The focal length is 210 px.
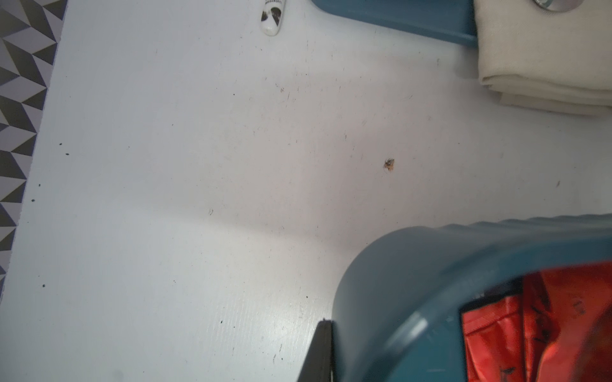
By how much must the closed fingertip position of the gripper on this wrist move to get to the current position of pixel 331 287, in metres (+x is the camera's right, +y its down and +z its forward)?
(0.015, 0.025, 0.092)

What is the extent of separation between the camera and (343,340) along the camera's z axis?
7.1 cm

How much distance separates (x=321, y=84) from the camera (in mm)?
198

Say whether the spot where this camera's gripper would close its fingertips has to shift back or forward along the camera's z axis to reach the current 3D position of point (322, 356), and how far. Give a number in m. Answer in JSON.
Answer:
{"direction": "back", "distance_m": 0.025}

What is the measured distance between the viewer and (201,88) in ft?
0.68

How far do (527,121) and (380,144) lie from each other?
0.13 metres

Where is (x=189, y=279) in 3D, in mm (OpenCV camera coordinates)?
(-114, 71, 196)

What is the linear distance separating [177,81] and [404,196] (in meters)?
0.24

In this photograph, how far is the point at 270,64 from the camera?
0.665 ft

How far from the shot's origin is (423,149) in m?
0.19

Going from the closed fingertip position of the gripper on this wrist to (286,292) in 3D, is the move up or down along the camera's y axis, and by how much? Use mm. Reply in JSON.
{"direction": "down", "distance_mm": 29}

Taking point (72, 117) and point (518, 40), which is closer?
point (518, 40)

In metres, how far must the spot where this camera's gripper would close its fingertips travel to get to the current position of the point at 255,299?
0.12

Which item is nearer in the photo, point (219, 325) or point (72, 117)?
point (219, 325)

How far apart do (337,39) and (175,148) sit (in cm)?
18.0

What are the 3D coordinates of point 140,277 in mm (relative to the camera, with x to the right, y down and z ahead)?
(-162, 71, 199)

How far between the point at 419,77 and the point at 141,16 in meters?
0.28

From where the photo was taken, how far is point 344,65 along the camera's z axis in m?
0.20

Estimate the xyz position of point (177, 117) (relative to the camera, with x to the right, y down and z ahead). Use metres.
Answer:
(-0.132, -0.071, 0.206)

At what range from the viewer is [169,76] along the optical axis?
210 mm

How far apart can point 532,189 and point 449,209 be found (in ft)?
0.23

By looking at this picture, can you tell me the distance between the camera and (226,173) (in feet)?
0.65

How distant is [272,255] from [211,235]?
0.06m

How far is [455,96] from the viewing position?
189 mm
